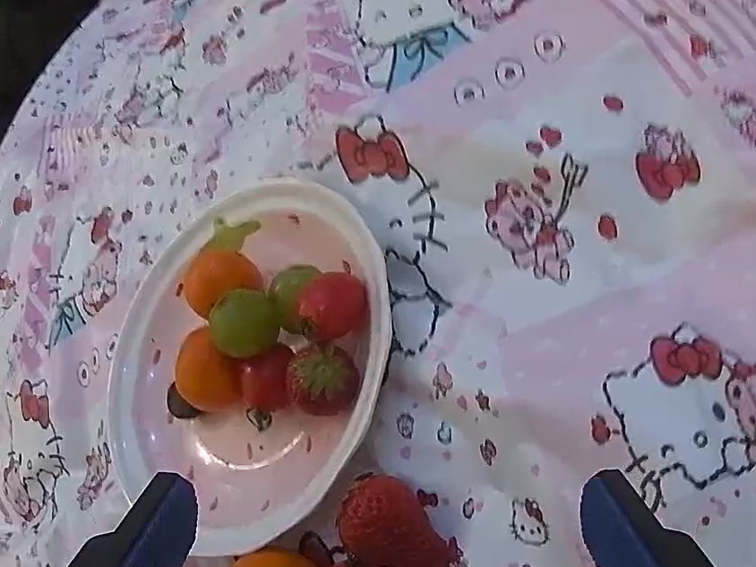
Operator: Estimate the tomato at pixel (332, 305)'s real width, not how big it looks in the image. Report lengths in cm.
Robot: 3.0 cm.
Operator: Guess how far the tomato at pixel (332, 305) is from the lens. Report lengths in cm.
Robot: 23.2 cm.
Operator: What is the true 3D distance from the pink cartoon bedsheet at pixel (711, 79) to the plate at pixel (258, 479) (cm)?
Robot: 27.1 cm.
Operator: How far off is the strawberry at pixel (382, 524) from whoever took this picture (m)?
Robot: 0.191 m.
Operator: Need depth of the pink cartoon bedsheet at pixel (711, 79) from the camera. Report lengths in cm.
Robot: 17.3 cm.
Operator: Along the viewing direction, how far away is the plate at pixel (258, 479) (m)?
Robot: 0.261 m.
